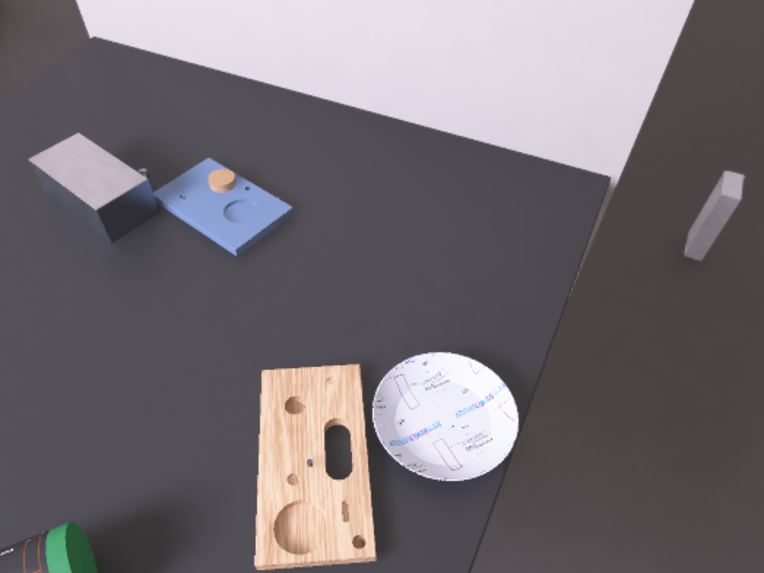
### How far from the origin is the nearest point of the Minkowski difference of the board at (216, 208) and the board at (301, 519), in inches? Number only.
7.5

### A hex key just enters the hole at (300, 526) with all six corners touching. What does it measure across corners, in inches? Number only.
1.9

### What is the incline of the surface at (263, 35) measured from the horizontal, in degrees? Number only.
90

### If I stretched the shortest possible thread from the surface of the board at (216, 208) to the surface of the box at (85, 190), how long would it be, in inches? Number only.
0.4

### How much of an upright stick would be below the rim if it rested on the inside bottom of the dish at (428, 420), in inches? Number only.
0.7

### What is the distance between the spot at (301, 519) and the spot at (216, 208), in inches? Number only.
17.5

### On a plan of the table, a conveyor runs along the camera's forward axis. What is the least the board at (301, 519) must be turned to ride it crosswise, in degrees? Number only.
85

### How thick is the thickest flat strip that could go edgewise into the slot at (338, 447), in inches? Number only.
1.0

